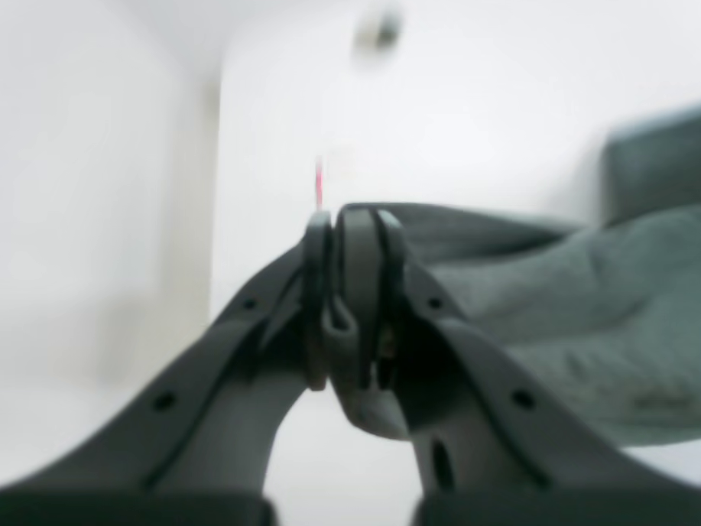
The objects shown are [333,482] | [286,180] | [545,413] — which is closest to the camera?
[545,413]

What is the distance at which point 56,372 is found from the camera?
0.503m

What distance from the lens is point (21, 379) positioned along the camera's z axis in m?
0.470

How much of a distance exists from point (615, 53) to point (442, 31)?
0.201m

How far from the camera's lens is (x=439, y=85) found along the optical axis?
0.505 m

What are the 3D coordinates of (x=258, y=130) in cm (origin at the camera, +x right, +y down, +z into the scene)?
(-13.5, -19.6, 61.4)

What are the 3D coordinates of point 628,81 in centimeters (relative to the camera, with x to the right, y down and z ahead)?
(27.7, -18.1, 41.2)

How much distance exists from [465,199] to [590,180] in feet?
0.386

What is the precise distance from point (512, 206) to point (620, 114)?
0.135m

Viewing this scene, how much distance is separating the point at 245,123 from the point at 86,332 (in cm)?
36.6

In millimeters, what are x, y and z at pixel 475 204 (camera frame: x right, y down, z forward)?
(131, -61, 436)

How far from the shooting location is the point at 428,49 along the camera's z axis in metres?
0.529

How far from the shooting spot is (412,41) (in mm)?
544

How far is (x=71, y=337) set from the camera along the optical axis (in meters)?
0.522

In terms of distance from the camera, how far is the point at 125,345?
58.0cm

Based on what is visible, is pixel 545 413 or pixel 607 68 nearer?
pixel 545 413

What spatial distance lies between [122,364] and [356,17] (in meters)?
0.593

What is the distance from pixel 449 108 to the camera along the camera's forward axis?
0.489 m

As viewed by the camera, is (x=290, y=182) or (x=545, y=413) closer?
(x=545, y=413)

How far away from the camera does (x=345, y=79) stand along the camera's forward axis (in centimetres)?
57.3

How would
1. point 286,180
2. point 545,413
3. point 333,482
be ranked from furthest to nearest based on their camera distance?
1. point 286,180
2. point 333,482
3. point 545,413

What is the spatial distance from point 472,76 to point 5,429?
2.173 ft
